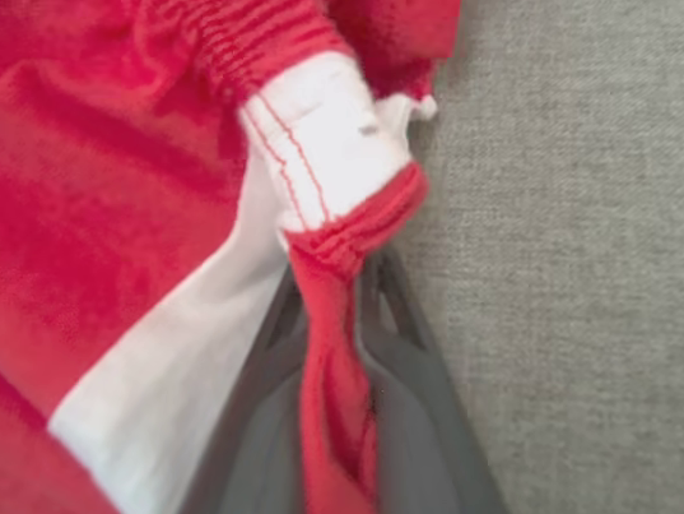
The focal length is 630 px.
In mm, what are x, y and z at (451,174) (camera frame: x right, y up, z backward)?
(22, 17, -126)

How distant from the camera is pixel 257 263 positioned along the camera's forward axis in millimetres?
98

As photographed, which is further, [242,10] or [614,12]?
[614,12]

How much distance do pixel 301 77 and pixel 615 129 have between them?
0.218ft

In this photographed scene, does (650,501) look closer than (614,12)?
Yes

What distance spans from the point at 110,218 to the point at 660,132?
3.96 inches

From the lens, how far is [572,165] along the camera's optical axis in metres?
0.118

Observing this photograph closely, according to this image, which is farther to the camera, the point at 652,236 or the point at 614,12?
the point at 614,12

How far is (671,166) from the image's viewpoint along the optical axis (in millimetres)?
111

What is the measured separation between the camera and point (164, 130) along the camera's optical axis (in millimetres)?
98

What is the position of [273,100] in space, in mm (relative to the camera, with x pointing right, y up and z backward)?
(-10, 23, -90)

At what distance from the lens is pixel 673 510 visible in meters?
0.085

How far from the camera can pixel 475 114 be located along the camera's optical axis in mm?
132

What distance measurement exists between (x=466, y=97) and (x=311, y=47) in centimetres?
5.5

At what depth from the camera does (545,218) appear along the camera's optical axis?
0.374 ft

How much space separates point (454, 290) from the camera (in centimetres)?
11.2

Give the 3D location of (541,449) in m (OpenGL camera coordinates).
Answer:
(0.030, -0.029, -0.094)

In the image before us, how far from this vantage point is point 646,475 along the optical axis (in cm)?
8.8

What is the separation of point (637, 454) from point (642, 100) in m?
0.070

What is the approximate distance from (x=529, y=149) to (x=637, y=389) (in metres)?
0.051

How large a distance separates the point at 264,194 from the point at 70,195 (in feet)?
0.105
